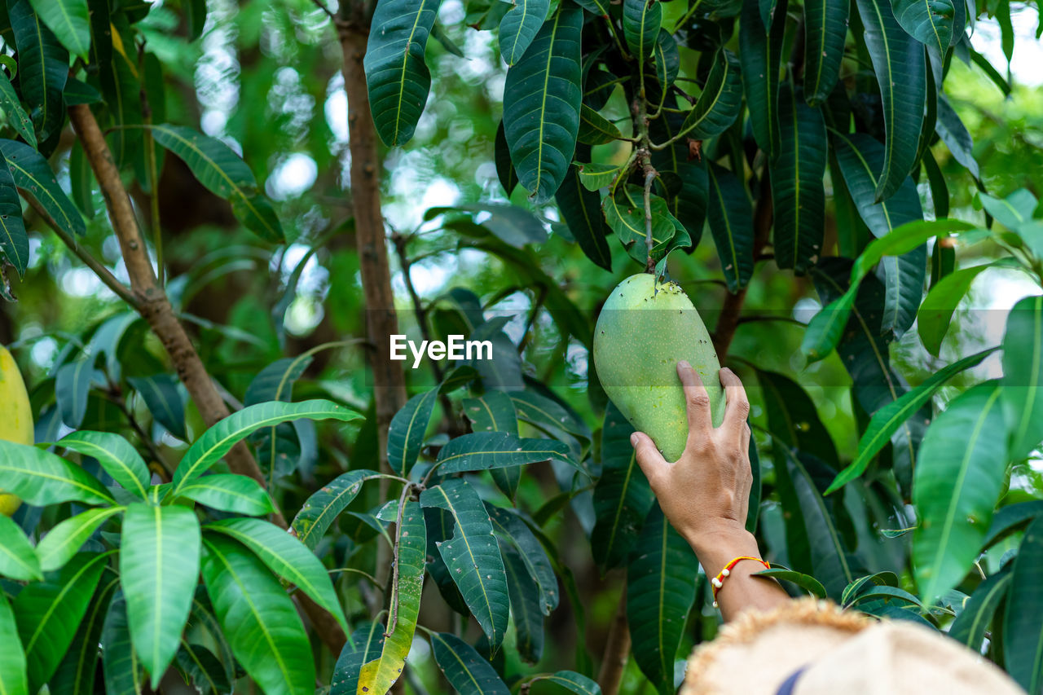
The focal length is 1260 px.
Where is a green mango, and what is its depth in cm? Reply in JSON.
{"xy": [654, 358], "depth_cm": 109.2}
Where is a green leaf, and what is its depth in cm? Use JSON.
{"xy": [957, 489], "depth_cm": 85.1}
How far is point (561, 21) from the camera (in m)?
1.185
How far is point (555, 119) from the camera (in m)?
1.149
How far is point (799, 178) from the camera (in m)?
1.371
